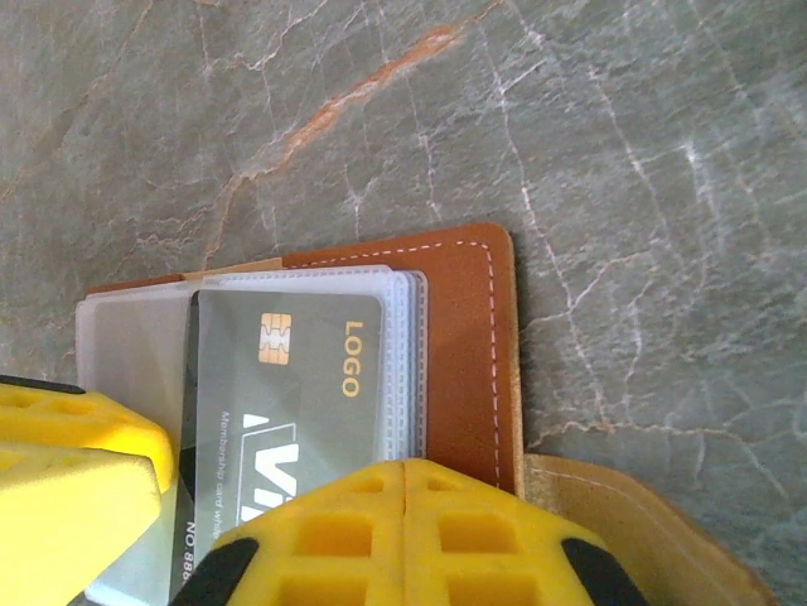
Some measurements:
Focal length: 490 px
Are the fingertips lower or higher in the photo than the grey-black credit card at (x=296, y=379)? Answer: In the photo, the fingertips appear lower than the grey-black credit card at (x=296, y=379).
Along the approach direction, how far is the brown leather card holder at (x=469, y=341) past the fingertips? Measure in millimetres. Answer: 9 millimetres in the pointing direction.
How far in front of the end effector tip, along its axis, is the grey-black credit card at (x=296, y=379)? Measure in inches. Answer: Looks like 0.7 inches.
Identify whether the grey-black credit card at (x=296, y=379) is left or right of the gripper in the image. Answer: Confirmed: left.
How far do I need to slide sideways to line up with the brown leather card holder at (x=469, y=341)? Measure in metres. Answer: Around 0.011 metres to the right.
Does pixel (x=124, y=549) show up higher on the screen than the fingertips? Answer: No.
